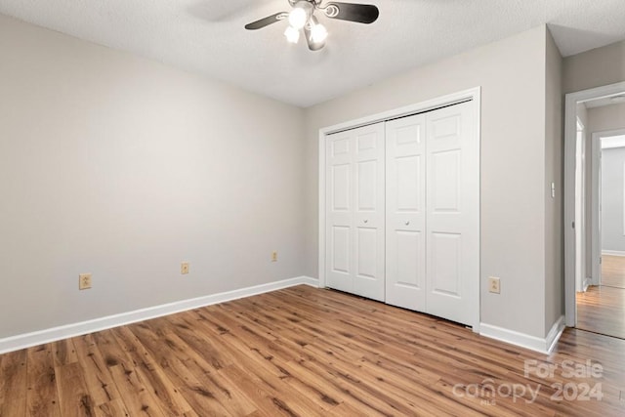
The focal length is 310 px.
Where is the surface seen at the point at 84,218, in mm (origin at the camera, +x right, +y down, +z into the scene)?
(-1882, 81, 2535)

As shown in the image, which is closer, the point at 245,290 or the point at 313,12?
the point at 313,12

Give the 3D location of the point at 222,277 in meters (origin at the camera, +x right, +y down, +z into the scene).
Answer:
(-1.00, 0.77, 3.41)

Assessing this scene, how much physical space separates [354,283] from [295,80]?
240 centimetres

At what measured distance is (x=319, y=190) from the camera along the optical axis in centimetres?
403

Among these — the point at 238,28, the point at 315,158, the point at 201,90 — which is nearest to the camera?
the point at 238,28

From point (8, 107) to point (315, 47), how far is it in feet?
7.43

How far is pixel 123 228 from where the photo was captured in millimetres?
2730

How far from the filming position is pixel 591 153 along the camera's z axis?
3.91m

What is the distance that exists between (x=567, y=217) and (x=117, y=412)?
3.55m

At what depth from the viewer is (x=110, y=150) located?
2.66m

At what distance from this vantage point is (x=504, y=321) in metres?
2.41

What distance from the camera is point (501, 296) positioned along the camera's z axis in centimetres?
244

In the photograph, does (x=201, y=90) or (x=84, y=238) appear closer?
(x=84, y=238)

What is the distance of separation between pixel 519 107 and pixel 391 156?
1.19 m

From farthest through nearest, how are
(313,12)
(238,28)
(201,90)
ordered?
(201,90) > (238,28) > (313,12)

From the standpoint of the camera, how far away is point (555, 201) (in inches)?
100.0

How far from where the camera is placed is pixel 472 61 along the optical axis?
2.62 metres

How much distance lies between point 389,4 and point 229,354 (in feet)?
8.66

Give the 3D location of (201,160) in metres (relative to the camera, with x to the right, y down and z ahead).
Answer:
(-1.17, -0.51, 3.25)

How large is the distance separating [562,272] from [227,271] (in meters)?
3.26

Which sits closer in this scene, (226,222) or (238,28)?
(238,28)

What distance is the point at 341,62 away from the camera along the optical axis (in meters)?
2.89
